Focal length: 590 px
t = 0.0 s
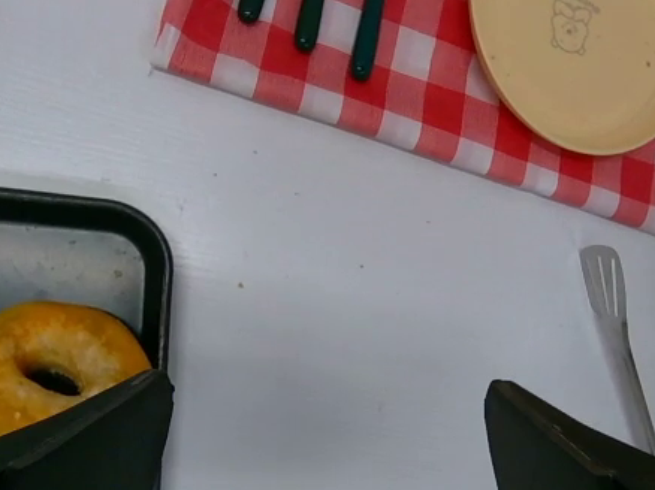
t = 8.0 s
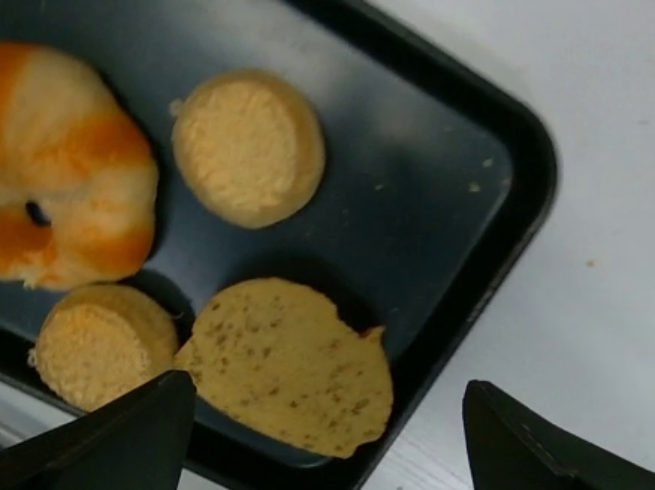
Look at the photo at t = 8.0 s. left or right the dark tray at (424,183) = right
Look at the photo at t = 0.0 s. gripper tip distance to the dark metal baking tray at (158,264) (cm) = 22.7
